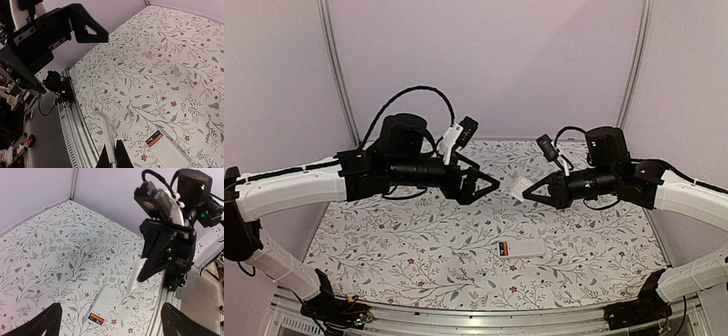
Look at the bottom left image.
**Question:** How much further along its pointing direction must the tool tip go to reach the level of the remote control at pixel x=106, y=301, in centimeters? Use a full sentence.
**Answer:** To be level with the remote control at pixel x=106, y=301, the gripper must still advance 18.8 cm.

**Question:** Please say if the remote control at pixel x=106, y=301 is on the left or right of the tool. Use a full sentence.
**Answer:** To bring the tool in line with the remote control at pixel x=106, y=301, nudge it left.

